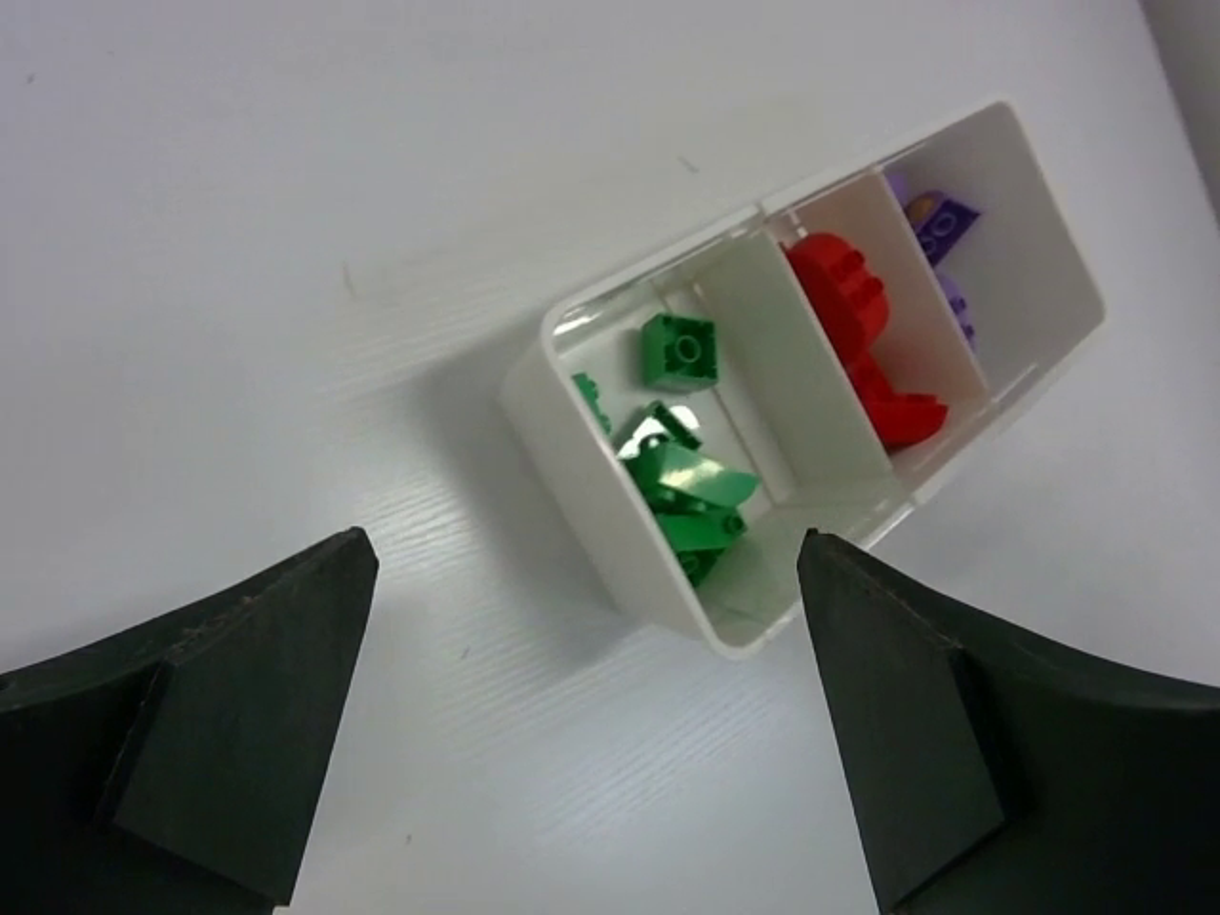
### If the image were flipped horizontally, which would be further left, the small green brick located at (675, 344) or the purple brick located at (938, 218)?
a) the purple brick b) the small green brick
a)

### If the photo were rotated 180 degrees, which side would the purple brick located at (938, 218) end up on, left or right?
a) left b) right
a)

